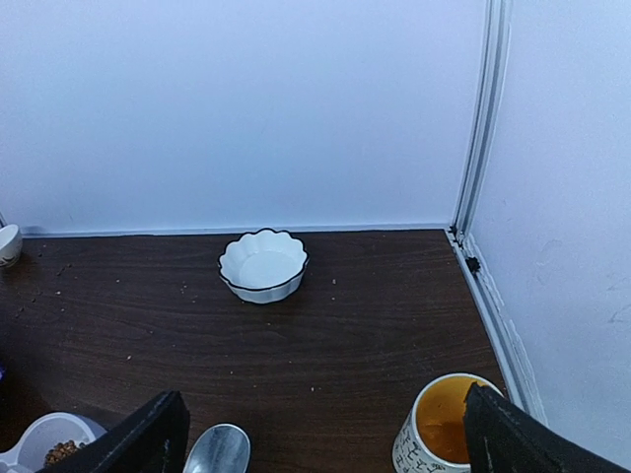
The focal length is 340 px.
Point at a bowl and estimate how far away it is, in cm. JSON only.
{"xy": [261, 265], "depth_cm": 52.4}
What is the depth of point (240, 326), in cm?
45.6
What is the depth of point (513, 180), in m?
0.463
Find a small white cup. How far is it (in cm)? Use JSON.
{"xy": [412, 457], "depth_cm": 23.5}
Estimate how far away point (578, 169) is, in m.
0.304
